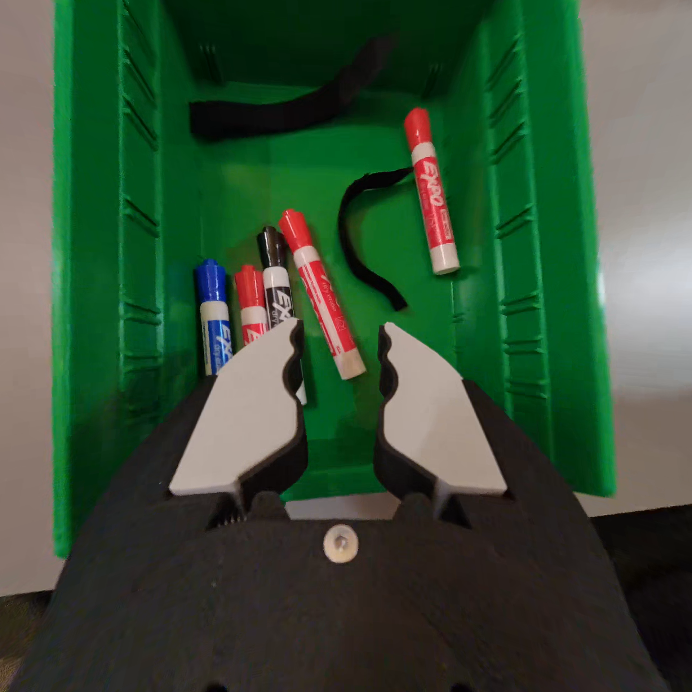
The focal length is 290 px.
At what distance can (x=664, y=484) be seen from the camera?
0.787ft

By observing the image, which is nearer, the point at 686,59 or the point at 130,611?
the point at 130,611

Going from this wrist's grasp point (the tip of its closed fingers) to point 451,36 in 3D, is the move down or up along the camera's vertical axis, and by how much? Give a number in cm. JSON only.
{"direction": "up", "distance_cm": 19.2}

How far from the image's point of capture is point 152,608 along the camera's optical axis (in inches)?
1.68

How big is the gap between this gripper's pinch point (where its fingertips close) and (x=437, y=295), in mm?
110

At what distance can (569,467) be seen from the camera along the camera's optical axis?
137 millimetres

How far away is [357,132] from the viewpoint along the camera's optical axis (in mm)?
221

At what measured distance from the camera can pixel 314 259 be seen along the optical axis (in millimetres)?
194

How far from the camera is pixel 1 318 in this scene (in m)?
0.19

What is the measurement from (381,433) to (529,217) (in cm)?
14.7

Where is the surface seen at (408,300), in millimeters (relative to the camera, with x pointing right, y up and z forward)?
(48, 34, 220)

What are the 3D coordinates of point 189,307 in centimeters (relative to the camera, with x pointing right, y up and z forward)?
(-9.7, 2.3, 17.9)

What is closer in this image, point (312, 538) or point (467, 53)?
point (312, 538)

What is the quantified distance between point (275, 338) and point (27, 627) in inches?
51.85

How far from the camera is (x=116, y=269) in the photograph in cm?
12.4

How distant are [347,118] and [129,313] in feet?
0.68

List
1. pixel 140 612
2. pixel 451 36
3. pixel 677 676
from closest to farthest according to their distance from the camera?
pixel 140 612
pixel 451 36
pixel 677 676

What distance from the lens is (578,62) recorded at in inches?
5.13

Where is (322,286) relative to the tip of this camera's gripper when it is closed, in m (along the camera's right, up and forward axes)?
(-0.014, 0.031, 0.049)

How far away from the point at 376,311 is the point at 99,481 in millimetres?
175

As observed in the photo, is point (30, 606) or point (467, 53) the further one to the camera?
point (30, 606)

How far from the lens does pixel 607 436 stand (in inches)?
4.81

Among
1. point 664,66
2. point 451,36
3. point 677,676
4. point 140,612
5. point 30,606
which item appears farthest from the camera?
point 30,606

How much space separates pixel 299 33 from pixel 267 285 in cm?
15.9

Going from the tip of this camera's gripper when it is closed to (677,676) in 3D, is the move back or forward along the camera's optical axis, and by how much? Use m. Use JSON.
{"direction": "forward", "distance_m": 0.085}

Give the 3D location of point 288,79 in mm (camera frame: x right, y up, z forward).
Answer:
(-41, 194, 211)

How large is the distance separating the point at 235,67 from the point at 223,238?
0.12 meters
